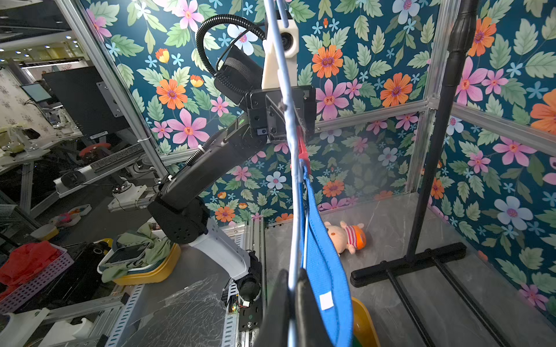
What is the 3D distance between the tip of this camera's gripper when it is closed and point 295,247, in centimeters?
1.4

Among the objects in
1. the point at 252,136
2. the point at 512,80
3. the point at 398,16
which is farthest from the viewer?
the point at 398,16

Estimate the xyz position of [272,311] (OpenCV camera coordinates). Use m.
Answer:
(-0.005, 0.046, 0.067)

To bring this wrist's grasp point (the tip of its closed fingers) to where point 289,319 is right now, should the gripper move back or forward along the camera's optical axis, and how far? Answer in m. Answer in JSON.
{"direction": "back", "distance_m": 0.028}

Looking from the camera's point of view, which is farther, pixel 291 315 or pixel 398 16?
pixel 398 16

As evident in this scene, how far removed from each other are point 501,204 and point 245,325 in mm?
813

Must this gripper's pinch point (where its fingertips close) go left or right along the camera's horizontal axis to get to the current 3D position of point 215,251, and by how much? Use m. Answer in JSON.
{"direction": "left", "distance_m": 0.187}

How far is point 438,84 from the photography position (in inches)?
26.57

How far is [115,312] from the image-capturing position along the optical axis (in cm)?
68.6

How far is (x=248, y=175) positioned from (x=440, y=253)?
2.349ft

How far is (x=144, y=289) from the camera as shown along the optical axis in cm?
73.8

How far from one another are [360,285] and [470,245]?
41.1cm

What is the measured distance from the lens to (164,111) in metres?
0.646

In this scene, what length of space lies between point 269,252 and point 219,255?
30.7 centimetres

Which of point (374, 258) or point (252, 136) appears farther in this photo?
point (374, 258)

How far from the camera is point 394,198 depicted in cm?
88.0

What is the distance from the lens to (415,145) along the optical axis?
2.656 feet

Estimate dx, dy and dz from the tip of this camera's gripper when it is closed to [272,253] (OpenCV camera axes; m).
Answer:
(-0.058, 0.265, 0.688)

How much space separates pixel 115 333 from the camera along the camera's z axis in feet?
2.077

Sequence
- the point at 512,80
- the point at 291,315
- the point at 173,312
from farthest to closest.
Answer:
the point at 173,312
the point at 512,80
the point at 291,315

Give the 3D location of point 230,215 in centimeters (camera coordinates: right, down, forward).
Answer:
(-26.6, 20.1, 90.8)

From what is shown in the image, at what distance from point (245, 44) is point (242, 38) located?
17 mm

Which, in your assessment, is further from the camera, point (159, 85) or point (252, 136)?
point (159, 85)

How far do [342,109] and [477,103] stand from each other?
1.259 feet

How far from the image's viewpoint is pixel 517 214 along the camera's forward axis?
0.525 meters

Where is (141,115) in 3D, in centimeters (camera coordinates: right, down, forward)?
(-48.2, -16.5, 64.2)

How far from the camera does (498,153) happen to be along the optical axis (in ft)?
1.772
